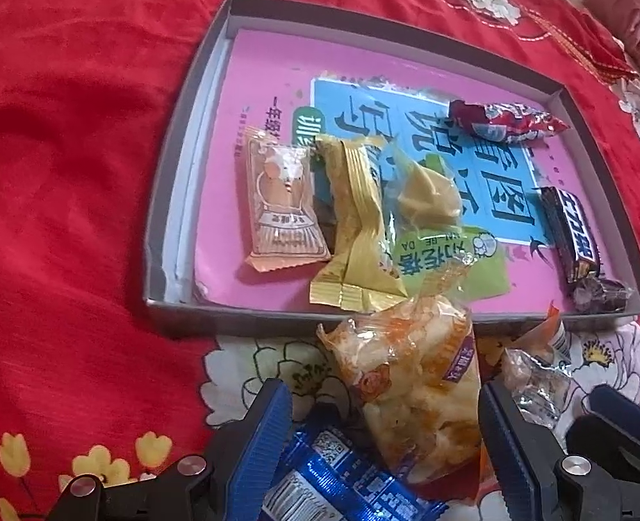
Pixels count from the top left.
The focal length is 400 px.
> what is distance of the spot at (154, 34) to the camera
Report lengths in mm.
225 mm
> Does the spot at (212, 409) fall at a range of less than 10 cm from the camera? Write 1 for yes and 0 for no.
0
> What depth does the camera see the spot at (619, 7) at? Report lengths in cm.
46.3 cm
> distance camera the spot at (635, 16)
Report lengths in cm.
44.8 cm
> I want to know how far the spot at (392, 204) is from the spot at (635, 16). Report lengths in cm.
72.2 cm
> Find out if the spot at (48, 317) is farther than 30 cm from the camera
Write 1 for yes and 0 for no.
0
